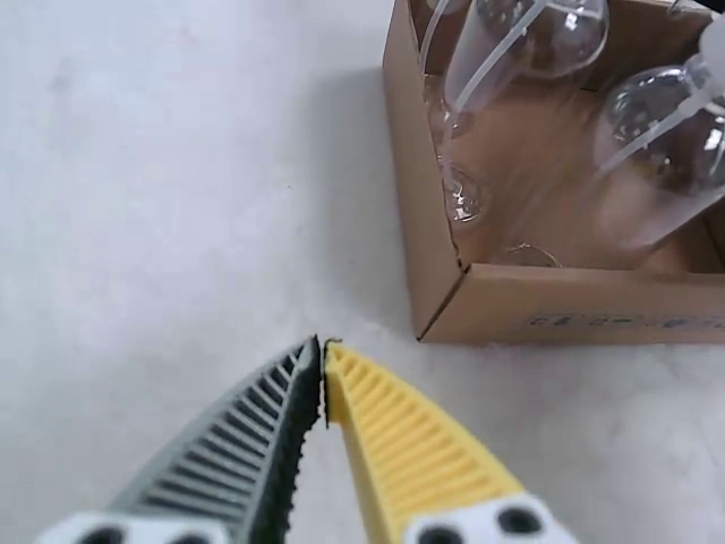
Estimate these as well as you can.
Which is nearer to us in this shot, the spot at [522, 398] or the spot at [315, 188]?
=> the spot at [522, 398]
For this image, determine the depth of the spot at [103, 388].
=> 16.4 cm
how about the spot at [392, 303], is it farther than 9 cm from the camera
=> yes
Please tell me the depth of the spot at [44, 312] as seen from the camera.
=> 17.5 cm
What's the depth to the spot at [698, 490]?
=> 17.8 cm
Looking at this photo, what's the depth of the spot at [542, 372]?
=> 19.3 cm
